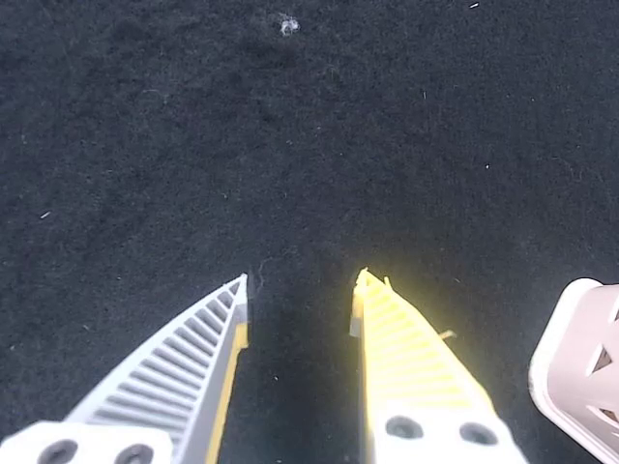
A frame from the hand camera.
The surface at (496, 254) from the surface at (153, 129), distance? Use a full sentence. The actual distance between the surface at (496, 254) and the surface at (153, 129) is close to 6.3 inches.
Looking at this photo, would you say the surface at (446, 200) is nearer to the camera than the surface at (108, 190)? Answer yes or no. No
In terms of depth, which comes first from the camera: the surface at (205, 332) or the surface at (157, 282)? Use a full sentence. Measured from the camera, the closer of the surface at (205, 332) and the surface at (157, 282) is the surface at (205, 332).
